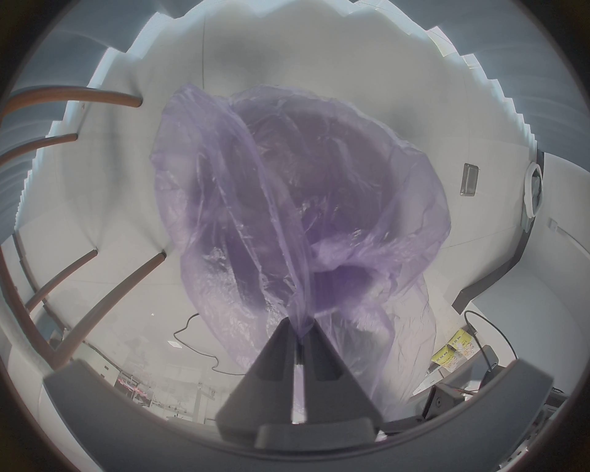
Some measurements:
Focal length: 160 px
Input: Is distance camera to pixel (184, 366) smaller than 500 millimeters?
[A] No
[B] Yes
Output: [A] No
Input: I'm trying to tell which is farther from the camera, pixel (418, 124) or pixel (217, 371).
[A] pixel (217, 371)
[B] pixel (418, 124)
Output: [A] pixel (217, 371)
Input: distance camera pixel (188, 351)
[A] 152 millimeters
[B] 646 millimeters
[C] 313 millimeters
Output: [B] 646 millimeters
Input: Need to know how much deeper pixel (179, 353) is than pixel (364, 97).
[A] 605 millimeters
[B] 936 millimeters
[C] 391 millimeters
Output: [C] 391 millimeters
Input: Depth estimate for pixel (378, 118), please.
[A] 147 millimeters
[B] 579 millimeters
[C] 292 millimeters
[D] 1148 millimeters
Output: [C] 292 millimeters
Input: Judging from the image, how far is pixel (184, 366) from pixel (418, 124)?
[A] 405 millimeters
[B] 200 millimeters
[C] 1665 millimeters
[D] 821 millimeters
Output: [C] 1665 millimeters
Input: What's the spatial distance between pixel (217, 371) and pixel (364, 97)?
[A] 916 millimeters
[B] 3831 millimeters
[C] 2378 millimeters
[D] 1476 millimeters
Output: [D] 1476 millimeters
